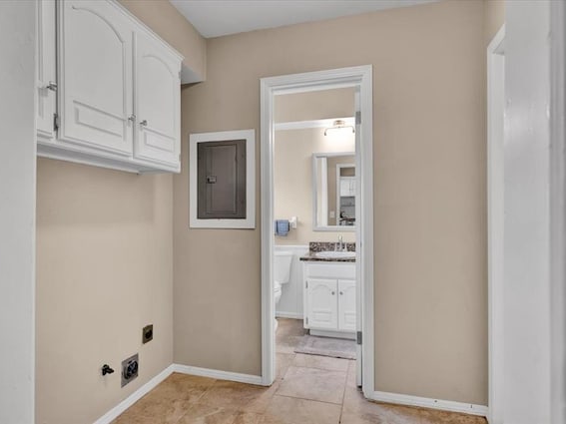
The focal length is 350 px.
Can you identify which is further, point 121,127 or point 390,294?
point 390,294

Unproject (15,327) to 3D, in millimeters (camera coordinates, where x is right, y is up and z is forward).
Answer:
(-409, -177, 528)

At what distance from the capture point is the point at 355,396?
7.43 feet

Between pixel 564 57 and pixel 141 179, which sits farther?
pixel 141 179

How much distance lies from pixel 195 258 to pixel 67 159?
1191 millimetres

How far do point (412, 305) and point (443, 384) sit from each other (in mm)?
492

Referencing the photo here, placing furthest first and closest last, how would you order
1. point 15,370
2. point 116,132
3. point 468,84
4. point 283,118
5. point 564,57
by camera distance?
point 283,118 → point 468,84 → point 116,132 → point 15,370 → point 564,57

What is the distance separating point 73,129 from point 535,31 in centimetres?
154

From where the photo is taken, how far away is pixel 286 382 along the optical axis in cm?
244

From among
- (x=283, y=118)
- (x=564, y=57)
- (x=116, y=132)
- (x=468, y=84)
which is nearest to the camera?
(x=564, y=57)

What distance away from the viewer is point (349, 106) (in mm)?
3752

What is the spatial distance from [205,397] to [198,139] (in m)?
1.76

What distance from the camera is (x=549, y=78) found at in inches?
11.7

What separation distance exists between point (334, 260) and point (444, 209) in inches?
49.0

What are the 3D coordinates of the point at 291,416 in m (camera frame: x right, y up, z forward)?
(0.05, -1.18, 2.04)

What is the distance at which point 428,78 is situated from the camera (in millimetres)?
2202

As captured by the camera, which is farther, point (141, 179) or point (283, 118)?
point (283, 118)

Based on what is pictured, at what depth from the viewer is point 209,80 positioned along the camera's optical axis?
2571 mm

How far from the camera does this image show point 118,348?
80.2 inches

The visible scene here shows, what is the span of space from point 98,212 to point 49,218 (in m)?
0.30

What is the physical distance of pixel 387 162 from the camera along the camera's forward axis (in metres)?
2.26

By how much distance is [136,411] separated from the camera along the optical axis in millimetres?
2059

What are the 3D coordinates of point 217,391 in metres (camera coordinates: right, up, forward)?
(-0.44, -1.18, 2.32)
